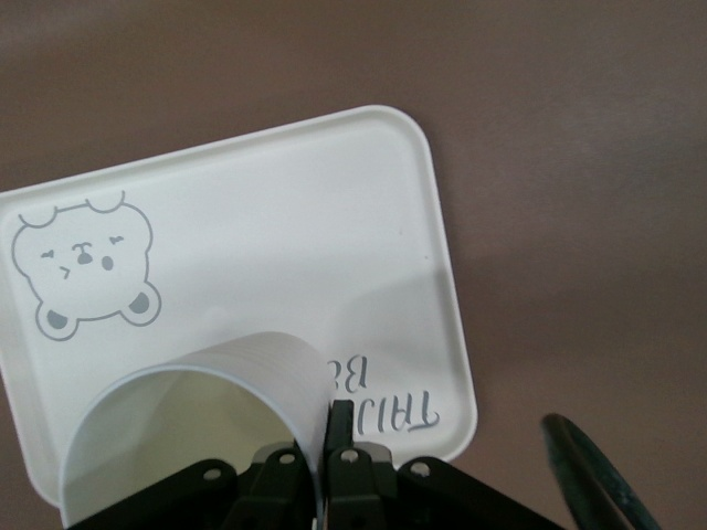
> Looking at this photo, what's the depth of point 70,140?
11.1 inches
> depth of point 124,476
5.8 inches
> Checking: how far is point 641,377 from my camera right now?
10.2 inches
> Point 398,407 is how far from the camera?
10.8 inches
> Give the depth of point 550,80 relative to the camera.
9.8 inches
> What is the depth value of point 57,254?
11.3 inches
